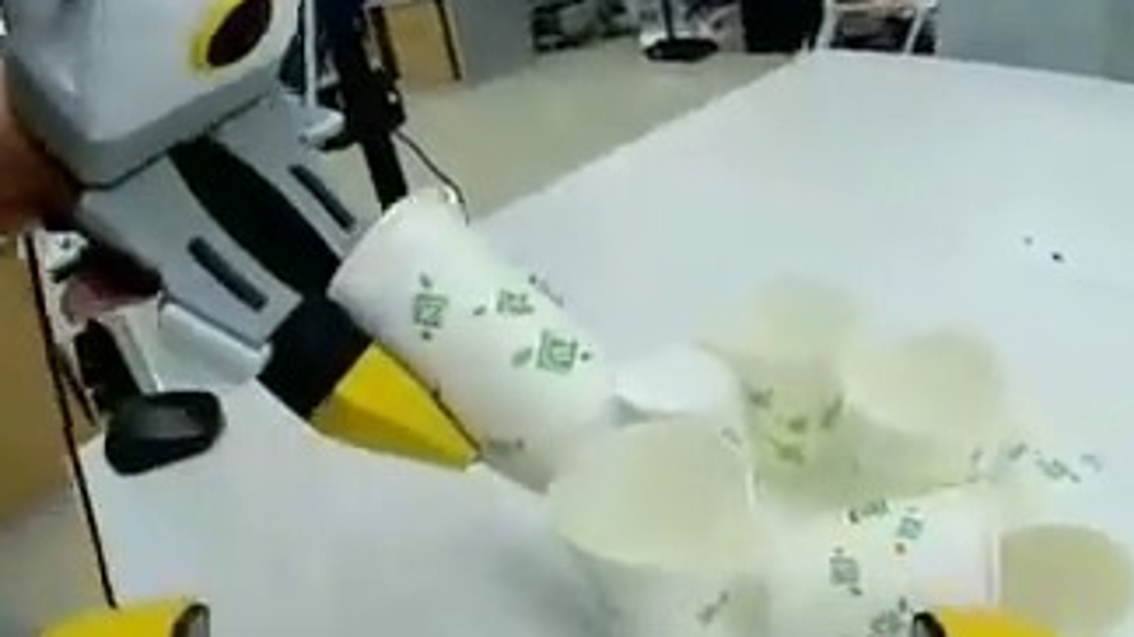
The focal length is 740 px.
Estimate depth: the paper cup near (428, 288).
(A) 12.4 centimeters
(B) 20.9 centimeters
B
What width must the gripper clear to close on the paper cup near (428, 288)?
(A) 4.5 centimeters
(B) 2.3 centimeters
A
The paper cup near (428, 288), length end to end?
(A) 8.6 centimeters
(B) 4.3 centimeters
A
